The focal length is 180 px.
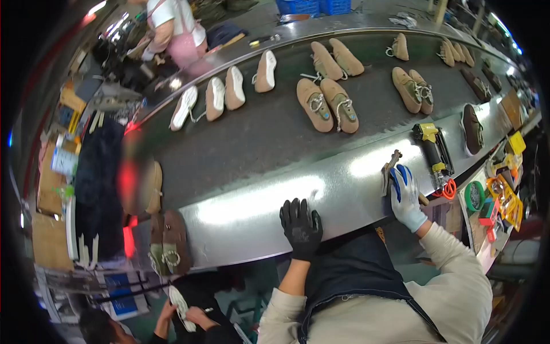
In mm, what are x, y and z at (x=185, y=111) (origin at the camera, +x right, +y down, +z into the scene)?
(-451, -312, 721)

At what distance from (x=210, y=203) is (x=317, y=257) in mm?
395

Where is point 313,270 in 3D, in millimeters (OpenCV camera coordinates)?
(106, 296, 489)

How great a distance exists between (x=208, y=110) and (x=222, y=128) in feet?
0.34

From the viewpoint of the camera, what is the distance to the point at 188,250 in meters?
0.54

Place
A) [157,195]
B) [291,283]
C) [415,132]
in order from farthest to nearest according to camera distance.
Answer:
[157,195] → [415,132] → [291,283]

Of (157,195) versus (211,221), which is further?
(157,195)

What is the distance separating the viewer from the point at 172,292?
0.59 m

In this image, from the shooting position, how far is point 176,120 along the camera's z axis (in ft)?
2.28

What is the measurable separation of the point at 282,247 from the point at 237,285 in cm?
83.5

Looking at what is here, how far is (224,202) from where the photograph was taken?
1.813ft

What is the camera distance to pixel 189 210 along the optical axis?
57.4 cm

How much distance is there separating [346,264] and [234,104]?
71.0 centimetres

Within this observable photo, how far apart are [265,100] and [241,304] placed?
1.30 meters

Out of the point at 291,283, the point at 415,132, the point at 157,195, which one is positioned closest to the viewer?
the point at 291,283

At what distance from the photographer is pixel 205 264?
517mm

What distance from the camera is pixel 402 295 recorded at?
0.19 m

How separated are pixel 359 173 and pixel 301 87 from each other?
369 mm

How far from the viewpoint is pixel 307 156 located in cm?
56.8

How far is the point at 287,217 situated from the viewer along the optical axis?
46.2cm

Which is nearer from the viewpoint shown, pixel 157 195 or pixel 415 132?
pixel 415 132

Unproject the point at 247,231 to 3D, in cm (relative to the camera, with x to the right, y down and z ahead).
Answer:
(-9.8, 16.9, 51.1)
